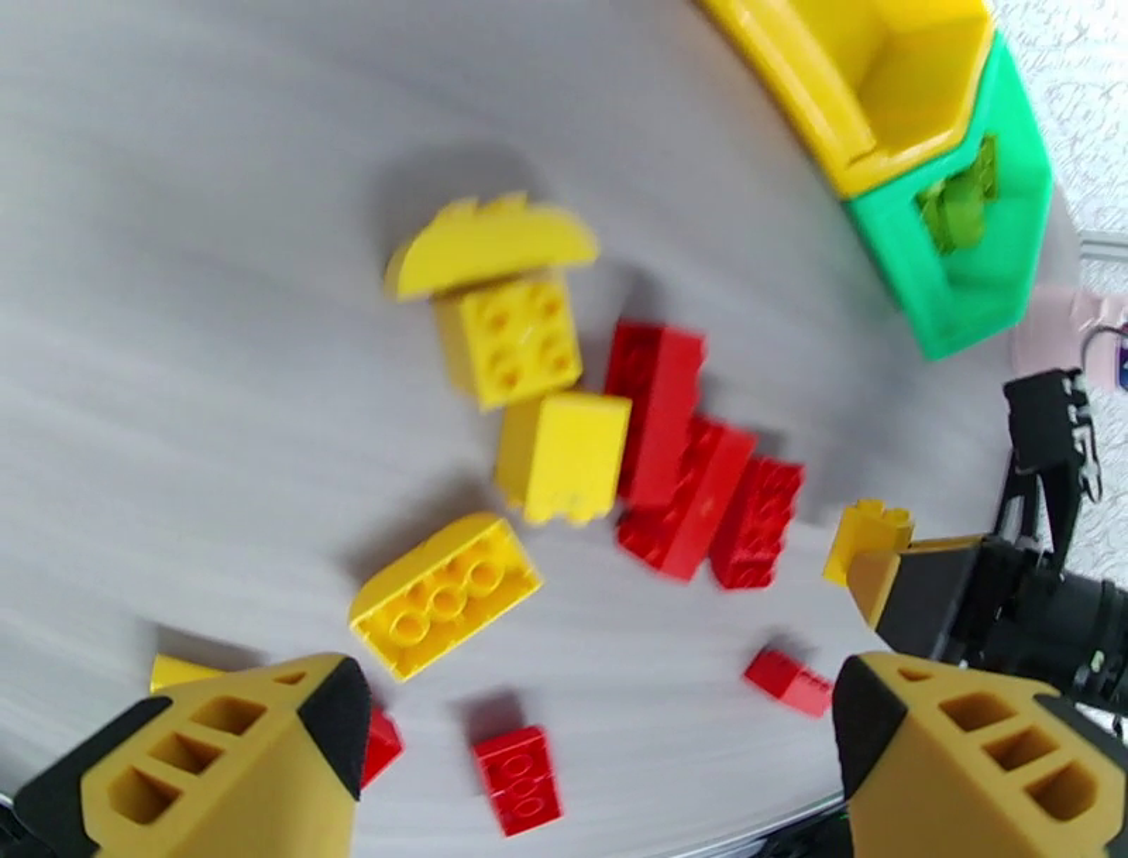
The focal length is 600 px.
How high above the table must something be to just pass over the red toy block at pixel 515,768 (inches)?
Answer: 0.9 inches
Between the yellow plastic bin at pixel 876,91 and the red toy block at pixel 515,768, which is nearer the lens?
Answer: The red toy block
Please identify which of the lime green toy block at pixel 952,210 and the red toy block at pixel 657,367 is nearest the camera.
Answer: The red toy block
